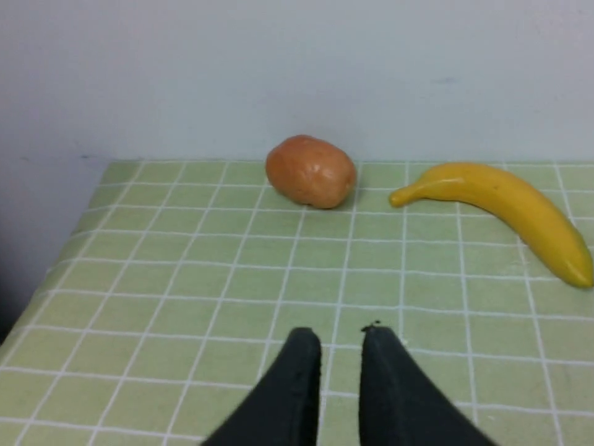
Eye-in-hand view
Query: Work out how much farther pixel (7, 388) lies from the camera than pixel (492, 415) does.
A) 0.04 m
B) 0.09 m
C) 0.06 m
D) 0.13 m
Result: C
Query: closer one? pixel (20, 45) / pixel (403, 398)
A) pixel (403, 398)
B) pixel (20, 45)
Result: A
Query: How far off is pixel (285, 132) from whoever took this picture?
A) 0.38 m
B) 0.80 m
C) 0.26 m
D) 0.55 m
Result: D
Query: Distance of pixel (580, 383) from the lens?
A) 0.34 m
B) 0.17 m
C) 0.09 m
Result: A
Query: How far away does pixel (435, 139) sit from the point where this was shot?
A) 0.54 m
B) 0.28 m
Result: A
